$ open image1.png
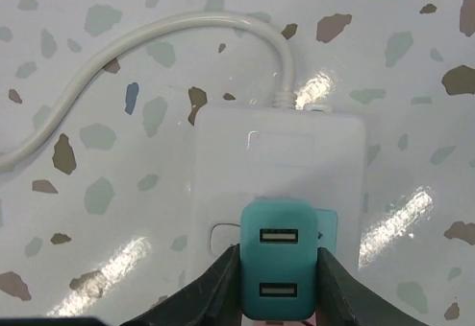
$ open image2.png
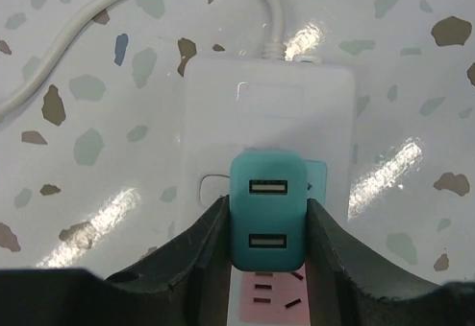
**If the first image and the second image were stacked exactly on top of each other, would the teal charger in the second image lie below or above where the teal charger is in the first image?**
above

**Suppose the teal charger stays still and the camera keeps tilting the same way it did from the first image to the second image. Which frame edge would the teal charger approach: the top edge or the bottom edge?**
the top edge

